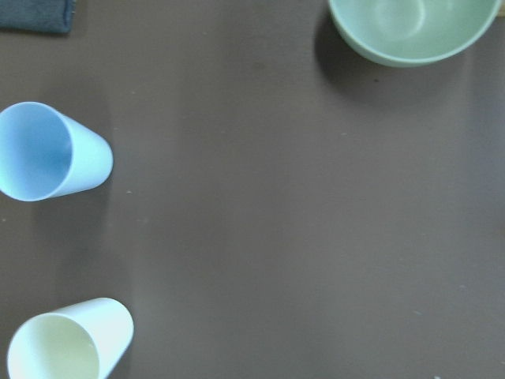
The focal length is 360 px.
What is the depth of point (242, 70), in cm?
35.0
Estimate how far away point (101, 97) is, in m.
0.363
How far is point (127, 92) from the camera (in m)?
0.360
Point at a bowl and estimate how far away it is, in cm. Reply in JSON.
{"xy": [409, 32], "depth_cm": 33.1}
